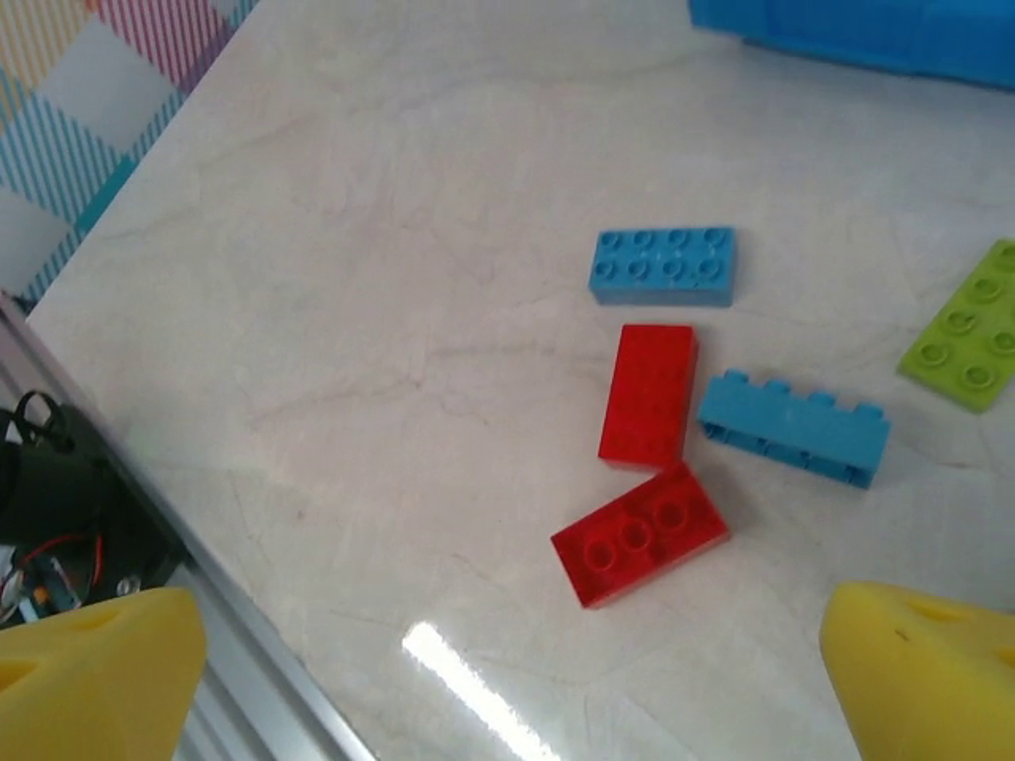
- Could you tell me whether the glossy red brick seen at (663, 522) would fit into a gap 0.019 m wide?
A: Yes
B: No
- B: No
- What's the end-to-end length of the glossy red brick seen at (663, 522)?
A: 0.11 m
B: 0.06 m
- B: 0.06 m
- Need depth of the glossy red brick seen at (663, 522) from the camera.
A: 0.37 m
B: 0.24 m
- B: 0.24 m
